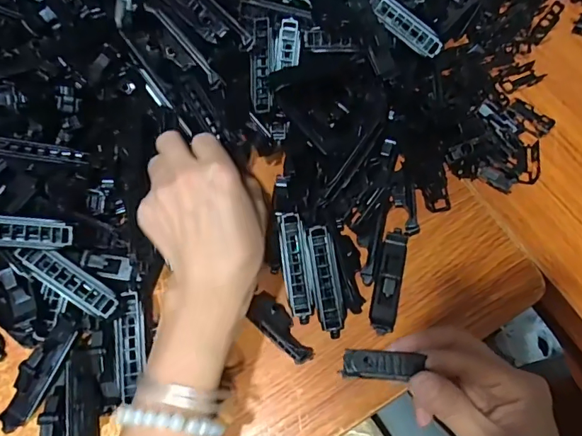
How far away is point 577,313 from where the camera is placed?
1.093 feet

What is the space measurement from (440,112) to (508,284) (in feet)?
0.47

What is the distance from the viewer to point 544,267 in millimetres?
345

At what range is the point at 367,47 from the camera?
36.3cm

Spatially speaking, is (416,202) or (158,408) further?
(416,202)

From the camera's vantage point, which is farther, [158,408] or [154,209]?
[154,209]

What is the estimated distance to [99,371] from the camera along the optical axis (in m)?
0.31

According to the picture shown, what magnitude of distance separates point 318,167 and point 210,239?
11.5 cm

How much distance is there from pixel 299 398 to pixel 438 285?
0.13 m

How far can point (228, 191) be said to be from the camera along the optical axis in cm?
28.5

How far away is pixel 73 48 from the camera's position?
13.61 inches

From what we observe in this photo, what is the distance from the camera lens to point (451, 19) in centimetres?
41.6

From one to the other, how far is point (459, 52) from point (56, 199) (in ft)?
1.19

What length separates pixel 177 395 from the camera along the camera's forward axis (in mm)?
265

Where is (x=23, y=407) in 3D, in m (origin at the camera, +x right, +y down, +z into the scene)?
(-0.178, 0.126, 0.318)

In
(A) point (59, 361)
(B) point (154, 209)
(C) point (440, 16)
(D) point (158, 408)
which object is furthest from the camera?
(C) point (440, 16)

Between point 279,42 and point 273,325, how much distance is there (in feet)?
0.72

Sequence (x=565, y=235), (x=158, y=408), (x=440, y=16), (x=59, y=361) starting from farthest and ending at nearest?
(x=440, y=16)
(x=565, y=235)
(x=59, y=361)
(x=158, y=408)

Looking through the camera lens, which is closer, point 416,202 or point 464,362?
point 464,362

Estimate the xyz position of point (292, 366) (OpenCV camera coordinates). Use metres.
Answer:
(0.002, 0.105, 0.327)

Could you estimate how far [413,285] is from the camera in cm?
34.5

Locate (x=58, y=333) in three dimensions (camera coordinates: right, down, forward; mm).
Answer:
(-158, 78, 324)

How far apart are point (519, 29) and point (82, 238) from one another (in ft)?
1.43
